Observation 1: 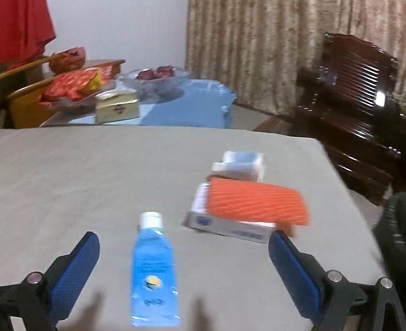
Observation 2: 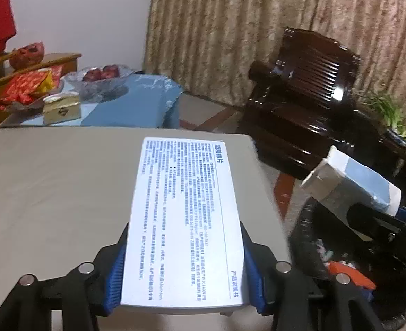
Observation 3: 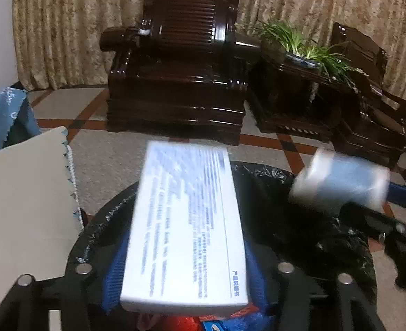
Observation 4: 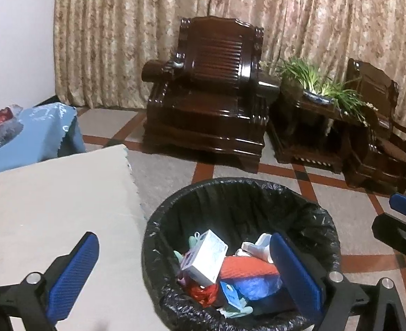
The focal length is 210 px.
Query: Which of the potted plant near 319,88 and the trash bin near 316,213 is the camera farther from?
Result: The potted plant
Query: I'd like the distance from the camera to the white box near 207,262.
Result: Around 34.7 centimetres
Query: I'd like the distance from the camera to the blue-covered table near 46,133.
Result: Around 60.9 centimetres
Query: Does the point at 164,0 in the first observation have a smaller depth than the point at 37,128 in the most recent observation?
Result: No
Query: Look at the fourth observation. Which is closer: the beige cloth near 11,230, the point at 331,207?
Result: The beige cloth near 11,230
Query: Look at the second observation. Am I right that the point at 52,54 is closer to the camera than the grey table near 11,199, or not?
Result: No
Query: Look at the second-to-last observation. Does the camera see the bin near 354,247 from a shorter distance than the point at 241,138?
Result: Yes
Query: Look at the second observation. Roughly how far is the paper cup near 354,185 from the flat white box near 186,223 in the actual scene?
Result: Around 12.1 centimetres
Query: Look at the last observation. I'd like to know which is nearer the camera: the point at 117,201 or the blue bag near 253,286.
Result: The blue bag near 253,286
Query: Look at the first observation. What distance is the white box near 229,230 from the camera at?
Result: Around 25.2 centimetres
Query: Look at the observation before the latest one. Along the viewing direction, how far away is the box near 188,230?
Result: Around 9.6 centimetres
